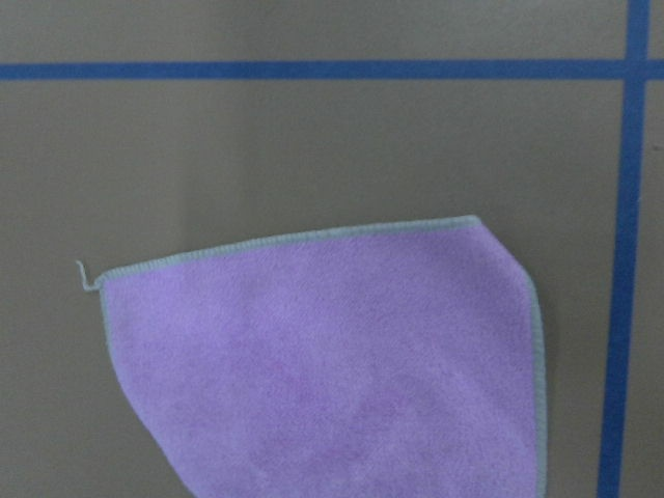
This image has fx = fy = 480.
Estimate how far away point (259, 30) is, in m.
0.260
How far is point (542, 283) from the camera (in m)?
0.236
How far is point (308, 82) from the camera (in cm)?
25.5
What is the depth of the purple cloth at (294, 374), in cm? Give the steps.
Real size ~ 22.5 cm
Endpoints: (123, 389), (541, 353)
Size in the image = sqrt((541 - 123)**2 + (389 - 353)**2) = 420 px
Depth = focal length * real size / size in the image = 480 * 22.5 / 420 = 25.7 cm
